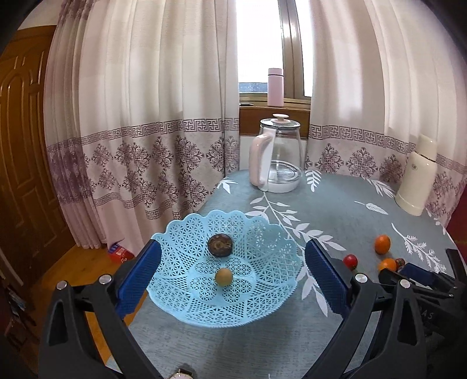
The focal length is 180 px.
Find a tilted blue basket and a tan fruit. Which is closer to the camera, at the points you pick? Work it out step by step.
Tilted blue basket: pixel (263, 233), depth ≈ 29.4 cm
Tan fruit: pixel (224, 276), depth ≈ 22.6 cm
Compare the depths: 22.6 < 29.4
Closer to the camera: tan fruit
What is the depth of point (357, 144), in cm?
55.6
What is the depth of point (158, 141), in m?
0.701
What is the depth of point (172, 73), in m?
0.566
